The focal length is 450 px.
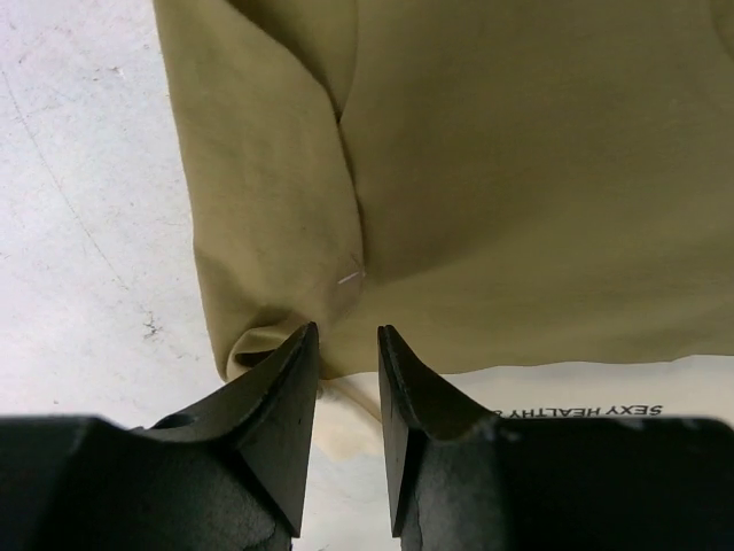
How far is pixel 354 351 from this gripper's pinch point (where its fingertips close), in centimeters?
5.2

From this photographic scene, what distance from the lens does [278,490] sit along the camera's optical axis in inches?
3.32

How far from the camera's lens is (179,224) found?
166mm

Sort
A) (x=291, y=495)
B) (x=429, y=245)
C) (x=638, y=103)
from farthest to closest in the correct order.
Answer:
(x=429, y=245), (x=638, y=103), (x=291, y=495)

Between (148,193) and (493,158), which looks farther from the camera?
(148,193)

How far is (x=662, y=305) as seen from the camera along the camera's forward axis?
16.1cm

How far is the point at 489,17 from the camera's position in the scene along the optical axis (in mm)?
111

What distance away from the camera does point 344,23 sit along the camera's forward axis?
11.6 centimetres

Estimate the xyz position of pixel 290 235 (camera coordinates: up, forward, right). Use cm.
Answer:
(1.6, 15.7, -2.6)

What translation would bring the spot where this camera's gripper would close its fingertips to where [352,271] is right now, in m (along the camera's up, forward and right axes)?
(0.021, 0.017, 0.001)

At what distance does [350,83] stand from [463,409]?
0.309ft

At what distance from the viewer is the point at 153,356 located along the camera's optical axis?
21.9 centimetres

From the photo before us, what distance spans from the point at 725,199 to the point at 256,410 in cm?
14.7

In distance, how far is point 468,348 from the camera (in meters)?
0.188

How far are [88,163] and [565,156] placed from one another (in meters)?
0.156

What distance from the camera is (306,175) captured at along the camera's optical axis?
14.4 cm

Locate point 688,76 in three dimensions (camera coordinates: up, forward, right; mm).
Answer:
(53, 115, 84)

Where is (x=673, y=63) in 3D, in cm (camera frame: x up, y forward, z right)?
(5.5, 11.3, 7.9)

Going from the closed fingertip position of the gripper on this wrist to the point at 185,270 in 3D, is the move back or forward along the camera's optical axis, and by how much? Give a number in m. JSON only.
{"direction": "forward", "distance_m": 0.031}

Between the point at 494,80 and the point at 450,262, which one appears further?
the point at 450,262

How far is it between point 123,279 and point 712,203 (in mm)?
215

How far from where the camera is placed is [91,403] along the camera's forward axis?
25.5 centimetres

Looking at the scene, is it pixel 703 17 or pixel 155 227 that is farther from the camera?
pixel 155 227

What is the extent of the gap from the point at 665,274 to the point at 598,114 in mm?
65

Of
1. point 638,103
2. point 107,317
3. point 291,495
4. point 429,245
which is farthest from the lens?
point 107,317

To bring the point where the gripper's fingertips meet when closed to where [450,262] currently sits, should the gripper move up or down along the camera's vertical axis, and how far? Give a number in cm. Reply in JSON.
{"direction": "up", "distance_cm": 2.4}

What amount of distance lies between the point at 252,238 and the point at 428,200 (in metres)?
0.062
